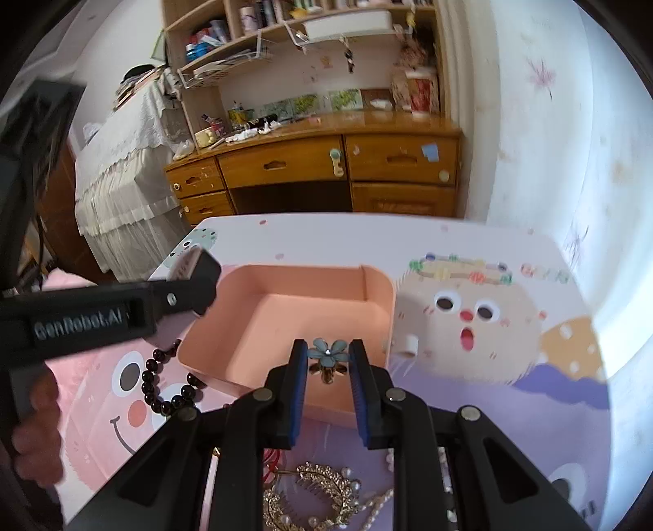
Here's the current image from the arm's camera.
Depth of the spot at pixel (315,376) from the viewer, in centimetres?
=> 20.2 centimetres
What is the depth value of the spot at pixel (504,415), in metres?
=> 0.143 metres
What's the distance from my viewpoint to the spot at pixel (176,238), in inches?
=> 44.8 inches
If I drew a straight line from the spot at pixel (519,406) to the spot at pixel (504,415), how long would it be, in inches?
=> 0.7 inches
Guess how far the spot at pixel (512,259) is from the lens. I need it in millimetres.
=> 260 millimetres
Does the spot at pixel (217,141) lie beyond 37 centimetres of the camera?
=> Yes
